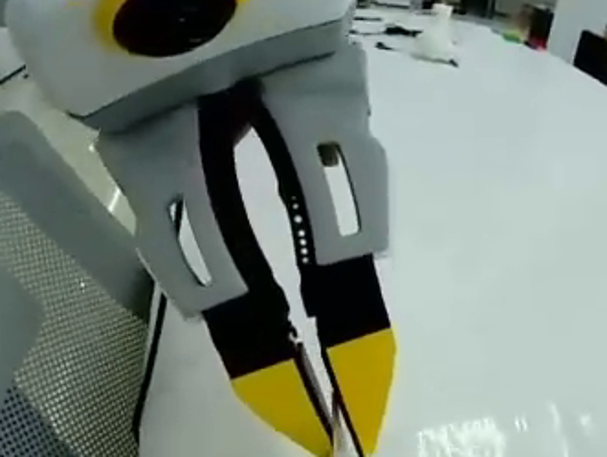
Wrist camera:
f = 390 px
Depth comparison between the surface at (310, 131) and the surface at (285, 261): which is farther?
The surface at (285, 261)

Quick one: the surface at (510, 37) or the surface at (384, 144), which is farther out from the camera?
The surface at (510, 37)

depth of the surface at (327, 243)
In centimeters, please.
10.3 centimeters

